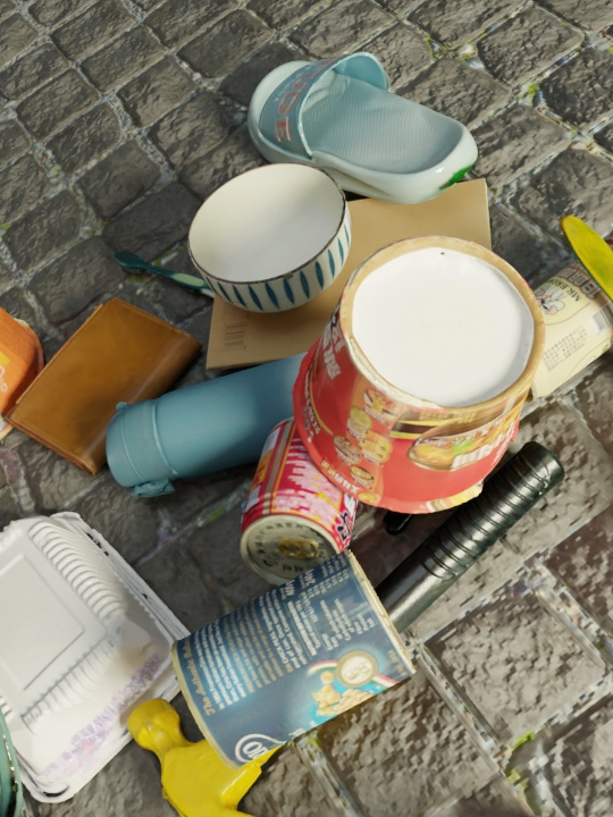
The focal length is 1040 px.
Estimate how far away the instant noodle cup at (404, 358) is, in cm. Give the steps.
Opposite edges: (496, 253), (354, 498)
Real span ≈ 15.9 cm
Span in pixels = √((496 − 354)² + (498 − 253)²) = 283 px
Distance from the camera = focal length × real span / span in pixels = 1040 × 15.9 / 283 = 58.4 cm
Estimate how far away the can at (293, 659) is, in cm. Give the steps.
Opposite edges: (191, 712), (385, 609)
Real span ≈ 11.8 cm
Span in pixels = √((385 − 191)² + (712 − 609)²) = 220 px
Distance from the camera = focal length × real span / span in pixels = 1040 × 11.8 / 220 = 55.8 cm
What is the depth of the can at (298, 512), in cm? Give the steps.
Opposite edges: (286, 419), (285, 582)
Real span ≈ 10.0 cm
Span in pixels = √((286 − 285)² + (582 − 419)²) = 163 px
Distance from the camera = focal length × real span / span in pixels = 1040 × 10.0 / 163 = 63.8 cm
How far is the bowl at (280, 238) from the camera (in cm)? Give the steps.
Opposite edges: (187, 238), (351, 238)
Real span ≈ 11.8 cm
Span in pixels = 351 − 187 = 164 px
Distance from the camera = focal length × real span / span in pixels = 1040 × 11.8 / 164 = 74.8 cm
